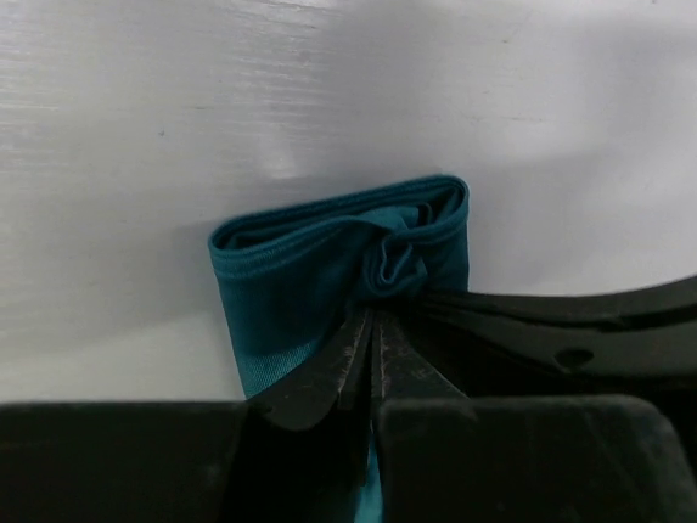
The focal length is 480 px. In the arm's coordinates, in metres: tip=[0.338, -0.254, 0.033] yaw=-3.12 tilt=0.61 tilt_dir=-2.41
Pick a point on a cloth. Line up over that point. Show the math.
Cloth: at (298, 265)
Going straight down, the gripper lands at: (363, 304)
Error right in the picture ≈ -0.020 m
Error up in the picture ≈ 0.018 m
Picture right, in the arm's axes = (cos(yaw), sin(yaw)) = (cos(-3.12), sin(-3.12)) = (-1.000, -0.022)
Picture up, in the arm's axes = (-sin(yaw), cos(yaw)) = (0.022, -1.000)
Move = error right * picture right + error up * picture up = -0.020 * (-1.000, -0.022) + 0.018 * (0.022, -1.000) = (0.020, -0.018) m
Target = tip + move = (0.338, -0.254) + (0.020, -0.018) = (0.358, -0.272) m
Length of the move = sqrt(0.020^2 + (-0.018)^2) = 0.027 m
Lined up to begin with (within 0.02 m)? 0.027 >= 0.02, so no
